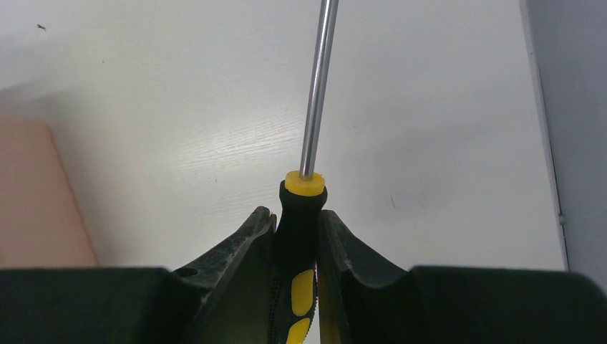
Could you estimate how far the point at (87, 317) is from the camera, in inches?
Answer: About 1.2 inches.
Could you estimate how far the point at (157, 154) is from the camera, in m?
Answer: About 0.402 metres.
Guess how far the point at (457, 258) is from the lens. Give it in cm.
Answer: About 38.7 centimetres.
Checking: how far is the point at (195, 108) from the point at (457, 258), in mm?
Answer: About 381 millimetres.
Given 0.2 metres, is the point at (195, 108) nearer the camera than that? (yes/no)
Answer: No.
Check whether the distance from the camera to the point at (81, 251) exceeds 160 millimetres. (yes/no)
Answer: Yes.
